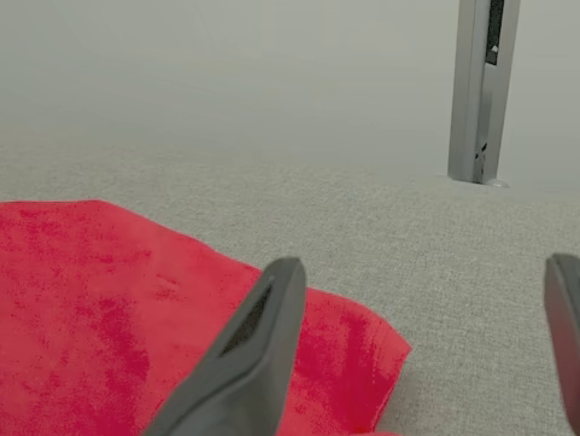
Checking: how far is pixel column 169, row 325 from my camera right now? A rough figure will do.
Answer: Close to 0.24 m.
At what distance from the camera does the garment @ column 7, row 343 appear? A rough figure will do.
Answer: 0.24 m, roughly.
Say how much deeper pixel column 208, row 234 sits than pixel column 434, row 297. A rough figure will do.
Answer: It's 0.06 m farther away.
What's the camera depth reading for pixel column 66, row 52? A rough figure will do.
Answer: It's 0.71 m away.
